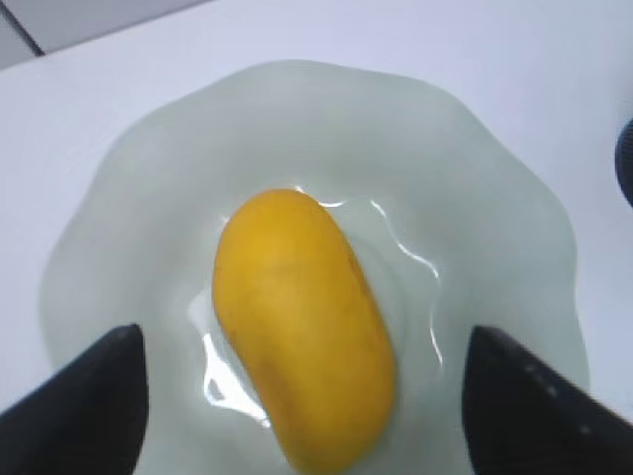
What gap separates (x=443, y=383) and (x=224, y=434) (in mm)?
99

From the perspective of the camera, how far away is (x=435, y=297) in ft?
0.926

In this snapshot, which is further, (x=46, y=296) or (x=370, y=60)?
(x=370, y=60)

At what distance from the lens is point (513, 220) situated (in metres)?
0.249

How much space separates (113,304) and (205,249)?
0.053m

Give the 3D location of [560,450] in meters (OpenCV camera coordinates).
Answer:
(0.033, 0.029, 0.084)

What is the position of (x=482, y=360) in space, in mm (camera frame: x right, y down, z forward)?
(30, 22, 110)

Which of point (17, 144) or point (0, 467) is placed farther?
point (17, 144)

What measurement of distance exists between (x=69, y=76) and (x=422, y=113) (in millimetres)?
201

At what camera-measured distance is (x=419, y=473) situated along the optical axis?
0.247 m

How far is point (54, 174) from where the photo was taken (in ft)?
1.019

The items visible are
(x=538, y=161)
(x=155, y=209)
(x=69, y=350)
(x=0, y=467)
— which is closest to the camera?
(x=0, y=467)

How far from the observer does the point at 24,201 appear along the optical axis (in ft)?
1.007

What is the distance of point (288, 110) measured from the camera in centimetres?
27.1

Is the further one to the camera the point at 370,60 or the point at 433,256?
the point at 370,60

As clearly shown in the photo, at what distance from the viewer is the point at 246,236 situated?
0.244 metres

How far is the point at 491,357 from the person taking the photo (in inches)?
4.16

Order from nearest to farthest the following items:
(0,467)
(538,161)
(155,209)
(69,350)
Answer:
(0,467) → (69,350) → (155,209) → (538,161)

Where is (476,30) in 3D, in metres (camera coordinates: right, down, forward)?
(0.087, -0.113, 0.324)

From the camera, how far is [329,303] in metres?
0.235

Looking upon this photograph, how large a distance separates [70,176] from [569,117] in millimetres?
263

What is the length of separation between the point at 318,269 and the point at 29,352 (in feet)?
0.507

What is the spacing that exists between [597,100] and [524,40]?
1.95 inches
